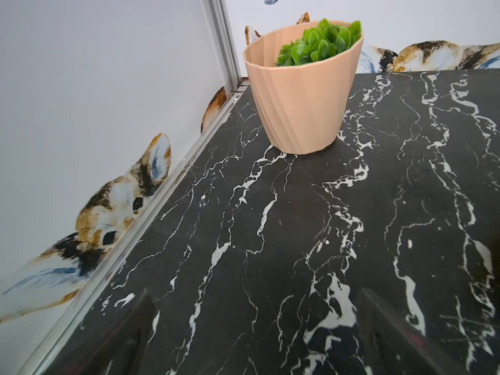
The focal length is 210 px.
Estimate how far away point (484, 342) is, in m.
0.144
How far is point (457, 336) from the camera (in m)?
0.149
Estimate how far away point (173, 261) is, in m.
0.229
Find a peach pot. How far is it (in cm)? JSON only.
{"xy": [300, 95], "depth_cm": 21.8}
